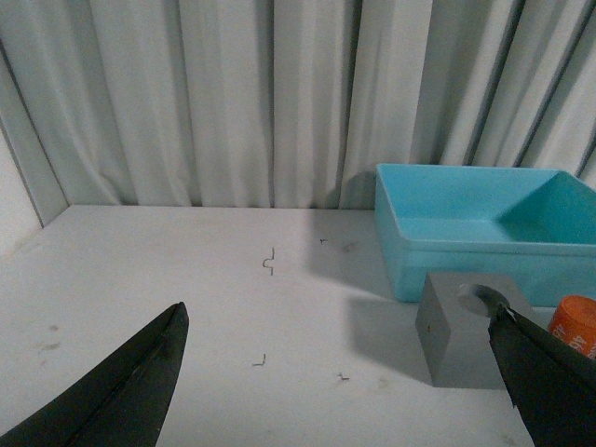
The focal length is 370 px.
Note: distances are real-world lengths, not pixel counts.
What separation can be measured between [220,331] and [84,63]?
1.475ft

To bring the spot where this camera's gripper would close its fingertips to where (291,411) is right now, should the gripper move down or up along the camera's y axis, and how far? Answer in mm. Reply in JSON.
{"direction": "down", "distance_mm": 152}

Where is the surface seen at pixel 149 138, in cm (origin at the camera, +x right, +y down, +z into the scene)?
(-24.3, -14.9, 60.6)

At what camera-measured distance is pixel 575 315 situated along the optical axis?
1.159 ft

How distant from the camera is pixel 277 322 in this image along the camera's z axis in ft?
1.48

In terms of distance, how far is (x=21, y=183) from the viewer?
1.931 feet

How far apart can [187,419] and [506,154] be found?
24.12 inches

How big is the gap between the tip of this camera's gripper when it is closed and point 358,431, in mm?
289

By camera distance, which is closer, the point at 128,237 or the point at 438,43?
the point at 438,43

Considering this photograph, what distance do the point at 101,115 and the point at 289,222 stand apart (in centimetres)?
35.3

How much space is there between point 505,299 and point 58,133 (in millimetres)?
680

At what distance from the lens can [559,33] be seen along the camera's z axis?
512mm

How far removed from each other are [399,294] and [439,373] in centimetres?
12.6

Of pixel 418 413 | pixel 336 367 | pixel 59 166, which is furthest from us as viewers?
pixel 59 166

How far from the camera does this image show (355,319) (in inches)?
17.91

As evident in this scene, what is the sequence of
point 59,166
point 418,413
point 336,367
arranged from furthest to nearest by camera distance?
point 59,166 → point 336,367 → point 418,413

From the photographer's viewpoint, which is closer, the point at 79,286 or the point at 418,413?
the point at 418,413

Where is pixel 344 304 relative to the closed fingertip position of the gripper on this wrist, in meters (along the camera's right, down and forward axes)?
(0.051, 0.076, 0.376)

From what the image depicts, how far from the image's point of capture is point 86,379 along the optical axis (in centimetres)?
7.1

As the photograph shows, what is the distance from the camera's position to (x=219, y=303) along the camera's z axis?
48.0cm

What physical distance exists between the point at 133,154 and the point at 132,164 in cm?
2.1

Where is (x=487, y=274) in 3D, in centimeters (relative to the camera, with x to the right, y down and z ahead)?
(20.8, 4.9, 40.6)

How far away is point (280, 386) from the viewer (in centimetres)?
37.5

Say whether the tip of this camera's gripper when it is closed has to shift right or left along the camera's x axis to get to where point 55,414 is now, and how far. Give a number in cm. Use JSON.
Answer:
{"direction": "left", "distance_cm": 5.0}

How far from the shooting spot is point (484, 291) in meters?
0.39

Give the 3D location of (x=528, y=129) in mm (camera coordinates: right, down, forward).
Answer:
(378, -163, 604)

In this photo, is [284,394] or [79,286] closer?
[284,394]
